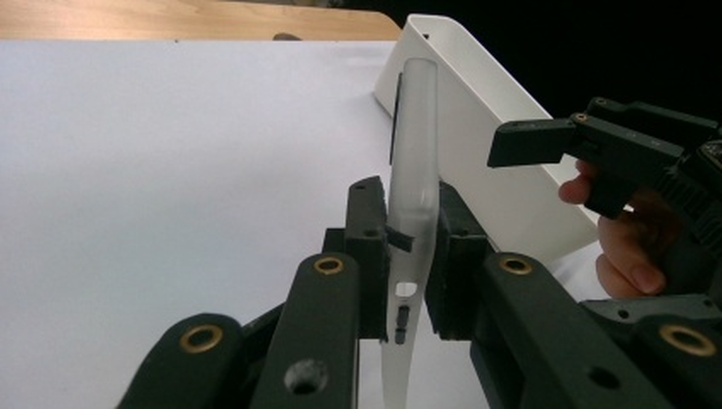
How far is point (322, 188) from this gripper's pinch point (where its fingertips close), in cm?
21.1

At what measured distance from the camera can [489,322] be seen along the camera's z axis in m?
0.07

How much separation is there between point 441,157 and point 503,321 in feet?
1.09

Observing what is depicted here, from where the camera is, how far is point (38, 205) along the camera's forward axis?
214mm

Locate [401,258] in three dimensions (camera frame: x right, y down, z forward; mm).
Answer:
(9, 12, 86)

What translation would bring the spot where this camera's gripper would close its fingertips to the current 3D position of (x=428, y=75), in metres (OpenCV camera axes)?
(0.011, -0.042, 0.002)

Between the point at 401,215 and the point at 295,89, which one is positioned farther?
the point at 295,89

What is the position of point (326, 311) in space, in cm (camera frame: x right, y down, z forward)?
(-0.6, 1.8, 6.2)

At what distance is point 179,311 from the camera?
0.22 m

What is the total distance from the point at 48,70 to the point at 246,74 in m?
0.15

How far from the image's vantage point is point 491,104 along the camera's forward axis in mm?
425

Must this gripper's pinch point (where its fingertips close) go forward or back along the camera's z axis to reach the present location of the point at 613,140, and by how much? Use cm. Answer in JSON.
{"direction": "forward", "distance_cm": 6.5}

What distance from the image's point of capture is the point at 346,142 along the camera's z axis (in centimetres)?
36.6

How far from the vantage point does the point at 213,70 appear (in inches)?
13.46

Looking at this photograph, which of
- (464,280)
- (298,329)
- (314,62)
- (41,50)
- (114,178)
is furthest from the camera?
(314,62)

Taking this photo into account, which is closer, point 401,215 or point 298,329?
point 298,329

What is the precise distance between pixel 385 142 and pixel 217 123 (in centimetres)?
16.9

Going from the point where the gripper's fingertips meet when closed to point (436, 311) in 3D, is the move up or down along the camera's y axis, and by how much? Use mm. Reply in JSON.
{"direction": "down", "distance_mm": 23}

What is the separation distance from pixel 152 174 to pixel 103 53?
0.13 m

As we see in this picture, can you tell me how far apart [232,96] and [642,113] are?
304mm

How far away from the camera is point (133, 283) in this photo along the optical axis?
213mm

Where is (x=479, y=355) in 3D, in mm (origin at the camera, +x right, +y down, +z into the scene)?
(25, 31, 77)

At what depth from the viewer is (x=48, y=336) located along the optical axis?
0.18 metres

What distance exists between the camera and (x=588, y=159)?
188 millimetres

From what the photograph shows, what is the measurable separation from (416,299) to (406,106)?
5.2cm

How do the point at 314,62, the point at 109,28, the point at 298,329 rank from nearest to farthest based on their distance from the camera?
the point at 298,329, the point at 109,28, the point at 314,62

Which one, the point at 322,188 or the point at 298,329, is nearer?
the point at 298,329
